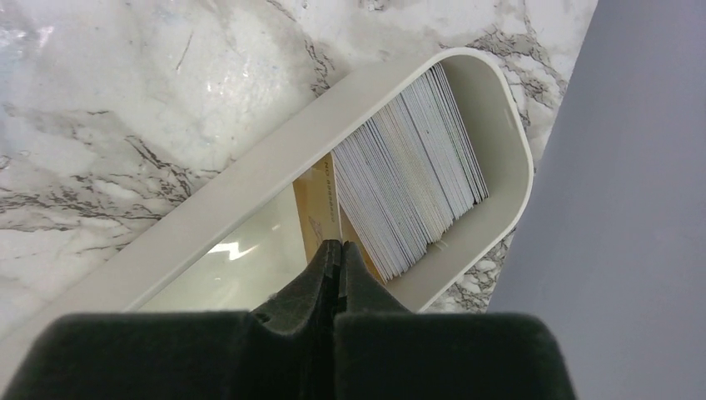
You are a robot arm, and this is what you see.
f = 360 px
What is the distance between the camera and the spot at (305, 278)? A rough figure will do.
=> 10 centimeters
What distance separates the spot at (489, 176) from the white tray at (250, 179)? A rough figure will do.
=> 13 centimeters
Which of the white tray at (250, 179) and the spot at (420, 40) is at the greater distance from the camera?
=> the spot at (420, 40)
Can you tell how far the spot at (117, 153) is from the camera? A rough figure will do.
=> 17 centimeters
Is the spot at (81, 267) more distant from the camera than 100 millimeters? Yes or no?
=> yes
